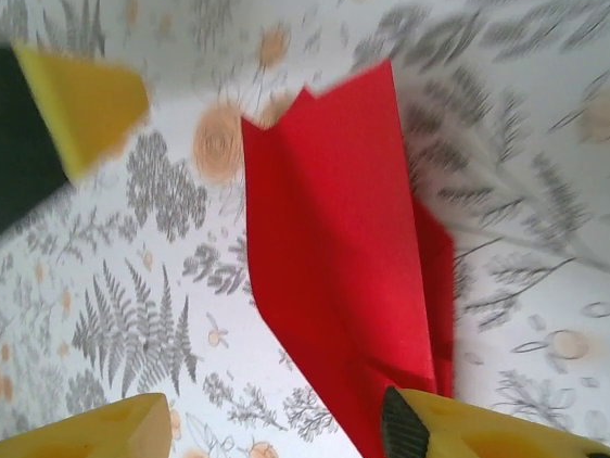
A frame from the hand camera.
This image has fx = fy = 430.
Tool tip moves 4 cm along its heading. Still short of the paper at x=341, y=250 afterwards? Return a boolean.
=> True
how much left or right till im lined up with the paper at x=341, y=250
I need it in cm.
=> From here, 2.6 cm right.
